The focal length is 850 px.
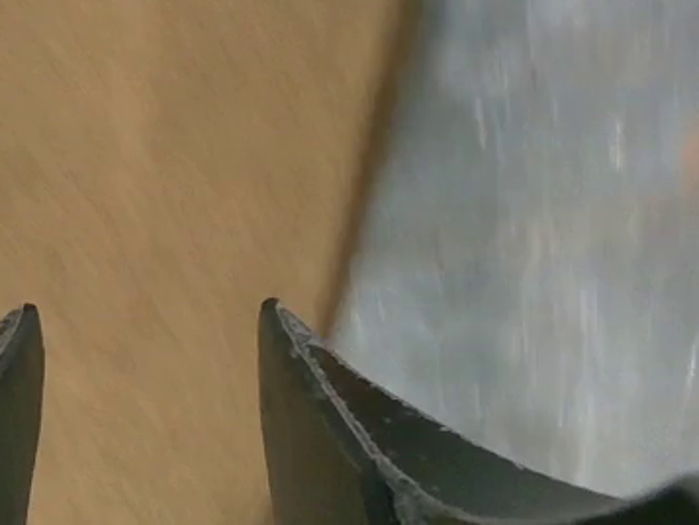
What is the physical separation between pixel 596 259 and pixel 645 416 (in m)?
0.043

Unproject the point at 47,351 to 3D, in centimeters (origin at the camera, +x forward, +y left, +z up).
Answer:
(25.7, 9.5, -2.9)

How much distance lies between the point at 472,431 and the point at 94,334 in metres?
0.114

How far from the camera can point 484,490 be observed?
77 millimetres

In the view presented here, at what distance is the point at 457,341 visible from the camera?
245 millimetres

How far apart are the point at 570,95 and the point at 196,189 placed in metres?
0.103

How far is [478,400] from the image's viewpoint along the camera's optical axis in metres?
0.246

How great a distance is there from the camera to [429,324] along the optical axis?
245mm

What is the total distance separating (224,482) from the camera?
25.6cm

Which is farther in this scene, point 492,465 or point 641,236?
point 641,236

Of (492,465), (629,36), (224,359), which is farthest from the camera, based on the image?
(224,359)

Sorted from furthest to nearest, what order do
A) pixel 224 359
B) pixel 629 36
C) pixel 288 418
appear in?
pixel 224 359, pixel 629 36, pixel 288 418

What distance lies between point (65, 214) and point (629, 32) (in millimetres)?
162

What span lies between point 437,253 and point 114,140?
0.099 m

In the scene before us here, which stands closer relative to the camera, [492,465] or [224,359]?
[492,465]

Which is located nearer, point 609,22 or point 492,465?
point 492,465

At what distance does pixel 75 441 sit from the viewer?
0.260 meters

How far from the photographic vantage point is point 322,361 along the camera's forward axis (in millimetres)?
117

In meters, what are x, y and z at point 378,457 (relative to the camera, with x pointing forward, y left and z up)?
(0.087, -0.002, -0.019)

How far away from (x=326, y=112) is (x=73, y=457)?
0.438 ft

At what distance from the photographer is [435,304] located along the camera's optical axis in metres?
0.244

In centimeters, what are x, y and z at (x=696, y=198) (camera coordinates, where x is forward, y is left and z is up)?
(23.3, -8.3, 1.6)

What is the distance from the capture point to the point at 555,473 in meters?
0.247
